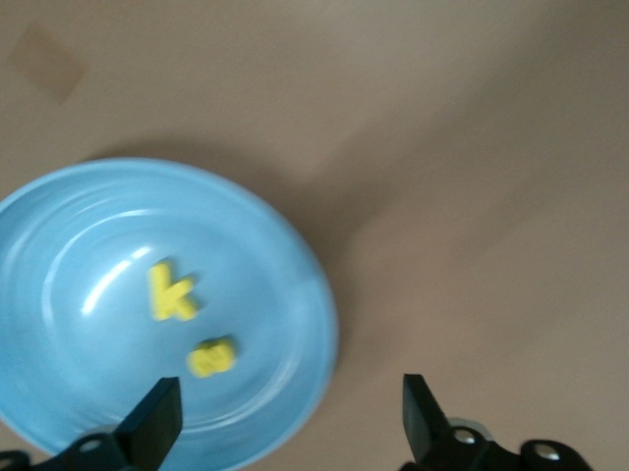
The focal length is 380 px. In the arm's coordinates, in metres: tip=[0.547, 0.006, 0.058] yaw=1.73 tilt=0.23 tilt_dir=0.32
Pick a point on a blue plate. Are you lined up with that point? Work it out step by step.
Blue plate: at (147, 270)
Going straight down, the gripper lands at: (295, 316)
Offset right in the picture ≈ -0.081 m
Offset up in the picture ≈ 0.029 m
Picture right, in the arm's axes = (cos(yaw), sin(yaw)) = (cos(1.73), sin(1.73)) = (-0.159, 0.987)
Picture up, in the arm's axes = (-sin(yaw), cos(yaw)) = (-0.987, -0.159)
Move = offset right · picture right + offset up · picture up = -0.081 · (-0.159, 0.987) + 0.029 · (-0.987, -0.159) = (-0.016, -0.085) m
Goal = tip + move = (0.547, 0.006) + (-0.016, -0.085) = (0.531, -0.079) m
Distance to move = √((-0.016)² + (-0.085)²) = 0.086 m
Lined up (within 0.02 m)? 0.086 ≥ 0.02, so no
